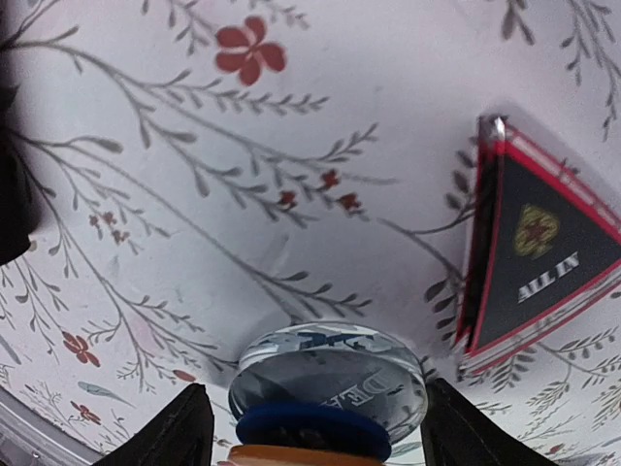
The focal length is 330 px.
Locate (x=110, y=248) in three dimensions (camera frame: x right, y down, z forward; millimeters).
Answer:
(-56, 5, 80)

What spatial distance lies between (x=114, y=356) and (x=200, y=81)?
0.329 feet

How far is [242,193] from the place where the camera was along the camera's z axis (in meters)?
0.07

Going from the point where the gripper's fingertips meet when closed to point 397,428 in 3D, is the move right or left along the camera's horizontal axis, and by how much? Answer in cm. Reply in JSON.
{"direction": "right", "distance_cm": 2.4}

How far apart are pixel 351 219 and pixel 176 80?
0.05 m

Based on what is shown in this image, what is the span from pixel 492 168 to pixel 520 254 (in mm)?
21

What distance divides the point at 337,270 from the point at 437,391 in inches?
1.98

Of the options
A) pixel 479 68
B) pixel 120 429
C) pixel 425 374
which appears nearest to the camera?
pixel 479 68

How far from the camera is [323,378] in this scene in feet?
0.26

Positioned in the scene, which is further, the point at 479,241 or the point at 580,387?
the point at 580,387

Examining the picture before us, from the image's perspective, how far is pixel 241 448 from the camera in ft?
0.25

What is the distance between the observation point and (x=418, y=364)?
8.8 cm

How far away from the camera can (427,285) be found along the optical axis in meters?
0.08

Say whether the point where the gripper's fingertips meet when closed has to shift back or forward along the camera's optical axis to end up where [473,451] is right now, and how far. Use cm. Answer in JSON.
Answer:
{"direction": "back", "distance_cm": 3.4}

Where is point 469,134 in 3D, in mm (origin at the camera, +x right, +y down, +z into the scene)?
(32, -20, 61)

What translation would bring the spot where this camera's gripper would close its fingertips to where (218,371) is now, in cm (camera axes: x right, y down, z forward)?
(-3.1, -0.7, 0.3)

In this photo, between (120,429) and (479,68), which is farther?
(120,429)

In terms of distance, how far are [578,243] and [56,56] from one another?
0.446 feet

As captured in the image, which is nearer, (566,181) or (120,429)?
(566,181)

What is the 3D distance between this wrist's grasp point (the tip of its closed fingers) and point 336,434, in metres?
0.02

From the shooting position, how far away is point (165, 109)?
63mm

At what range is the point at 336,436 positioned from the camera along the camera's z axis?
76 mm

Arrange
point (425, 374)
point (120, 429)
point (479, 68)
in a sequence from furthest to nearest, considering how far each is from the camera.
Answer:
point (120, 429) → point (425, 374) → point (479, 68)

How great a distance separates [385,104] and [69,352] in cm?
14.5

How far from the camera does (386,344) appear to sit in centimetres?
8.4

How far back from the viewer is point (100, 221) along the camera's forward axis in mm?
77

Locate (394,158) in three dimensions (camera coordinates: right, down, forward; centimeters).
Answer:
(1.7, -1.5, 6.5)
